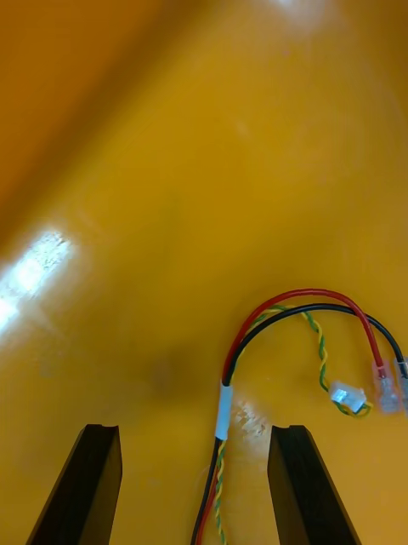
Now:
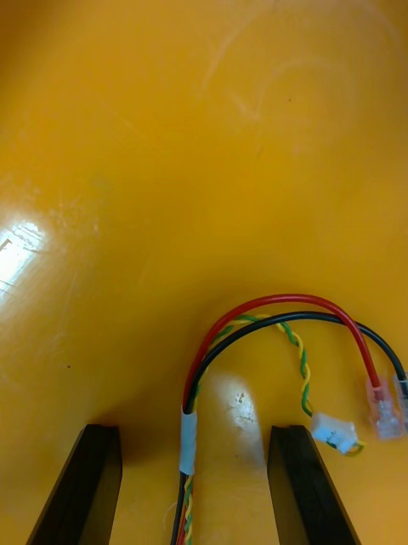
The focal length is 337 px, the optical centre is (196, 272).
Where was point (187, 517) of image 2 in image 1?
[218, 477]
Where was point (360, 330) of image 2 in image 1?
[368, 320]
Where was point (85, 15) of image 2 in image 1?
[170, 78]
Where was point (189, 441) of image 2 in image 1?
[225, 410]
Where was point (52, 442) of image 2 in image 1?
[109, 410]
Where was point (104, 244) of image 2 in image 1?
[169, 247]
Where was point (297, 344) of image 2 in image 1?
[317, 330]
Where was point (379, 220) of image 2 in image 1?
[384, 233]
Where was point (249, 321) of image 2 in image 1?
[279, 310]
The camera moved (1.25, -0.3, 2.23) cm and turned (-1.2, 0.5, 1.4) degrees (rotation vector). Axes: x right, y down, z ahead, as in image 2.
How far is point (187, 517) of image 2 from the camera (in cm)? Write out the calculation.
Match in image 1: (218, 477)
Lens distortion: small
With the camera's turn undone = (218, 477) rotated by (1.2, -0.5, -1.4) degrees = (220, 467)
Shift in y = 467 − 517 = -50 px
Pixels from centre = 467 − 272 = 195 px
Depth = (focal length × move down − pixels from centre × move ahead) / shift = (337 × (-0.3) − 195 × 2.23) / (-50) = (-101.1 − 434.85) / (-50) = -535.95 / (-50) = 10.7 cm
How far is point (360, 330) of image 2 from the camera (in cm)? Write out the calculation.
Match in image 1: (368, 320)
Lens distortion: small
With the camera's turn undone = (368, 320) rotated by (1.2, -0.5, -1.4) degrees = (365, 308)
Shift in y = 308 − 330 = -22 px
Pixels from centre = 308 − 272 = 36 px
Depth = (focal length × move down − pixels from centre × move ahead) / shift = (337 × (-0.3) − 36 × 2.23) / (-22) = (-101.1 − 80.28) / (-22) = -181.38 / (-22) = 8.2 cm
